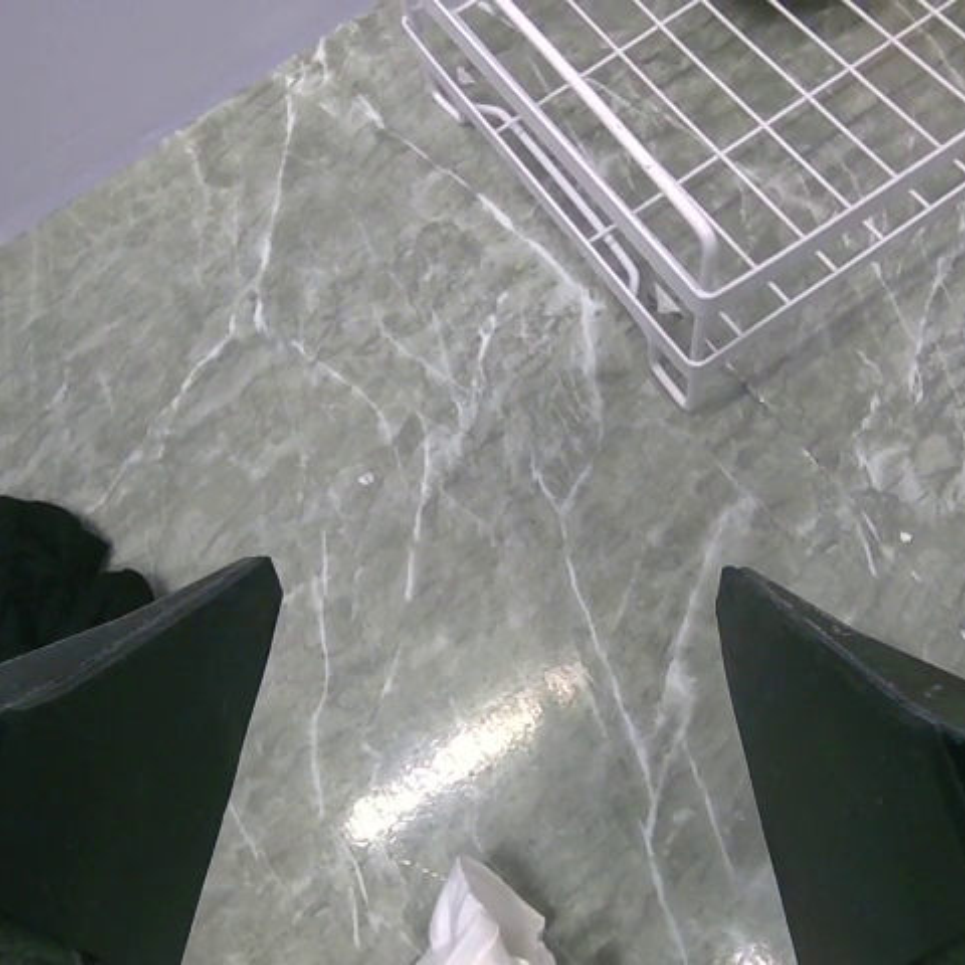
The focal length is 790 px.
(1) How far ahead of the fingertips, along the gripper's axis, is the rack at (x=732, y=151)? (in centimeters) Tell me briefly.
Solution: About 33.3 centimetres along the axis.
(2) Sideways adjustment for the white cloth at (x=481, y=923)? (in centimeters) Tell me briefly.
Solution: 1.0 centimetres left, more or less.
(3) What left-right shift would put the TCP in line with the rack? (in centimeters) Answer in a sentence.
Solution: It's 11.4 centimetres right.
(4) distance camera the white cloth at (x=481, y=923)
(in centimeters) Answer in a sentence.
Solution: I'd say 28.1 centimetres.
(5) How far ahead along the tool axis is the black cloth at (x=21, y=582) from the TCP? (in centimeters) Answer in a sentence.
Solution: I'd say 12.0 centimetres.
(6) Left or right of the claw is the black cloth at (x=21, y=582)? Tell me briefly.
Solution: Easy: left.
